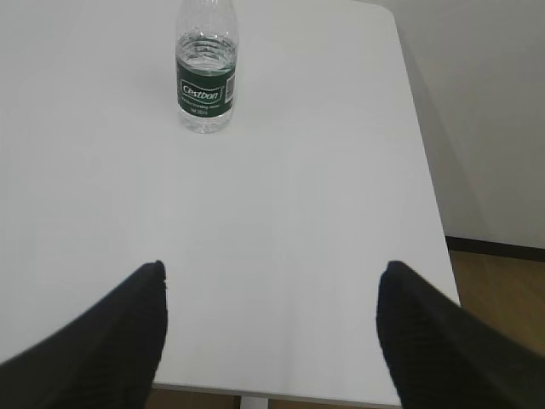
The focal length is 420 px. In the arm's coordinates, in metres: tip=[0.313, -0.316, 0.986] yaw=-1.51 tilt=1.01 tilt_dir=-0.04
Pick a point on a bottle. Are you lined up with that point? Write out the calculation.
Bottle: pixel (205, 70)
Going straight down, the gripper lands at: (217, 392)
Offset right in the image ≈ -0.030 m
Offset up in the image ≈ 0.269 m
Image right, in the arm's axes = (cos(yaw), sin(yaw)) = (cos(-1.51), sin(-1.51)) = (0.061, -0.998)
Image up, in the arm's axes = (-sin(yaw), cos(yaw)) = (0.998, 0.061)
Move = offset right · image right + offset up · image up = -0.030 · (0.061, -0.998) + 0.269 · (0.998, 0.061) = (0.267, 0.046) m
Target = tip + move = (0.313, -0.316) + (0.267, 0.046) = (0.580, -0.270) m
Distance to move = √(0.267² + 0.046²) = 0.271 m
Lined up (within 0.02 m)? 0.271 ≥ 0.02, so no
